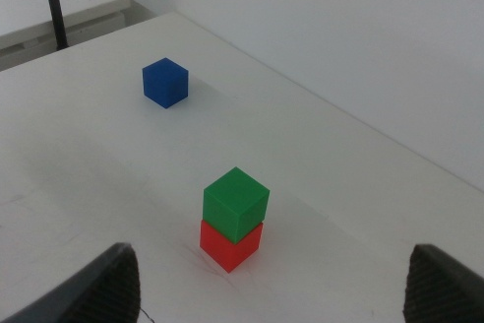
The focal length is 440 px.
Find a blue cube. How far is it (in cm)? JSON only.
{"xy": [165, 75], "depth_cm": 67.4}
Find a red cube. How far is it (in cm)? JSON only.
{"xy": [228, 253], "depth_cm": 49.5}
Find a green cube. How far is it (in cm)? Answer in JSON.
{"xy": [235, 195], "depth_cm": 46.0}
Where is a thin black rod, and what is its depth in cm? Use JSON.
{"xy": [62, 31], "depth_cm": 81.1}
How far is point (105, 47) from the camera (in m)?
0.803
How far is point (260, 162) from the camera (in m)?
0.651
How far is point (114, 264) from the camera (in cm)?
9.9
